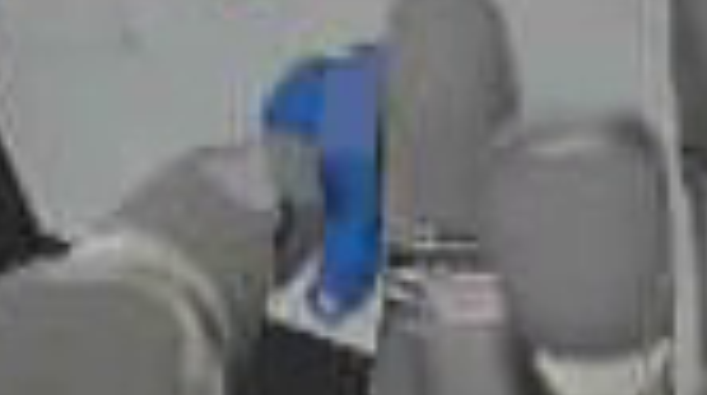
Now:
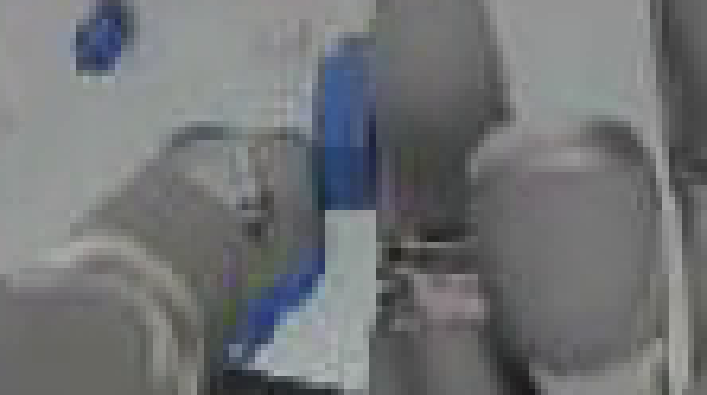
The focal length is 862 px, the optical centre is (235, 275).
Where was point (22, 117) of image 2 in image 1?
[143, 24]
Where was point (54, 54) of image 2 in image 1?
out of view
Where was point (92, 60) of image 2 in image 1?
out of view
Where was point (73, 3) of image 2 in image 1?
out of view
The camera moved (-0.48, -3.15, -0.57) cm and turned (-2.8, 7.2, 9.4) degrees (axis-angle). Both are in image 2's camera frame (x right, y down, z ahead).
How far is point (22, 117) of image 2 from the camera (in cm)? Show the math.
In image 1: (143, 24)
Lens distortion: too large to triangulate
Depth ≈ 30.4 cm
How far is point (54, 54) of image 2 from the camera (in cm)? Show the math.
In image 1: out of view, so can't triangulate
Depth ≈ 27.1 cm
